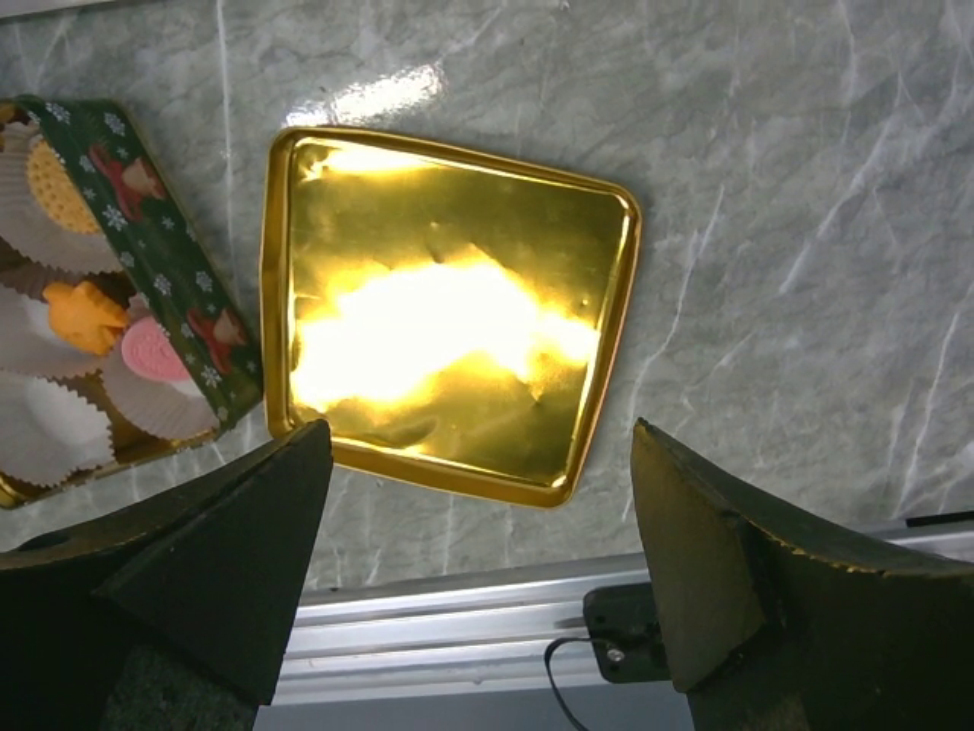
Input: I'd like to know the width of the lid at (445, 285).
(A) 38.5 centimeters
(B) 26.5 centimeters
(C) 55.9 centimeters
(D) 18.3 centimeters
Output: D
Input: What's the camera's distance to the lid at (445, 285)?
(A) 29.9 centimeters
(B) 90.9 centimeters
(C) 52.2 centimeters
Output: A
